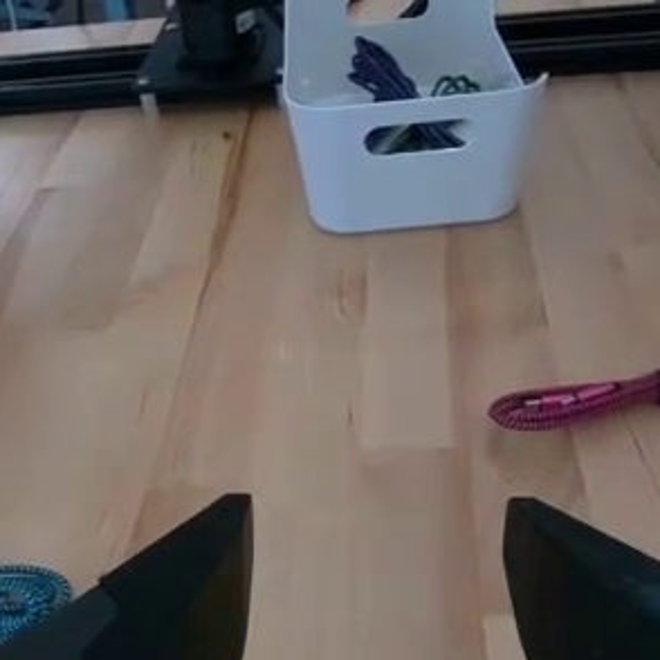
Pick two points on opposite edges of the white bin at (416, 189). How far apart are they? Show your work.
True span ≈ 13.0 cm
Edge pixels: (288, 116), (530, 116)
Apparent span = 530 - 288 = 242 px
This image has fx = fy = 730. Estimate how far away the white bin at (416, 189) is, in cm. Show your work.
Distance = focal length · true span / apparent span = 730 · 13.0 / 242 = 39.2 cm
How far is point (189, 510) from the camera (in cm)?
31.0
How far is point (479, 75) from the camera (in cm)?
50.3
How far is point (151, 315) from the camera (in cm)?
40.1
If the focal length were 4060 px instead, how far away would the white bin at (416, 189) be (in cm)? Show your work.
Distance = focal length · true span / apparent span = 4060 · 13.0 / 242 = 218.1 cm
